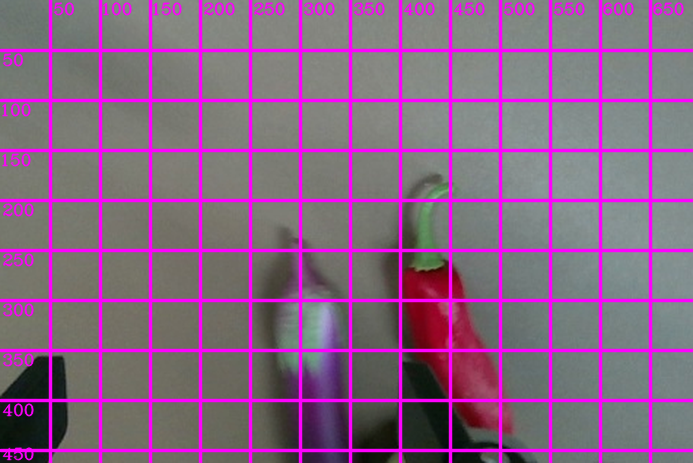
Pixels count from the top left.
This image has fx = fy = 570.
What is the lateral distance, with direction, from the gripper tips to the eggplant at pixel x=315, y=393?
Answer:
3.7 cm to the right.
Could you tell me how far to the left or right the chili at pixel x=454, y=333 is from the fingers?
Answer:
11.5 cm to the right.
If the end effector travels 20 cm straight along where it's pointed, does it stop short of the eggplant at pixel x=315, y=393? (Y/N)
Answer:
N.
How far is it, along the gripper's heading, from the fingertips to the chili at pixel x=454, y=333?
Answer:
15.1 cm.
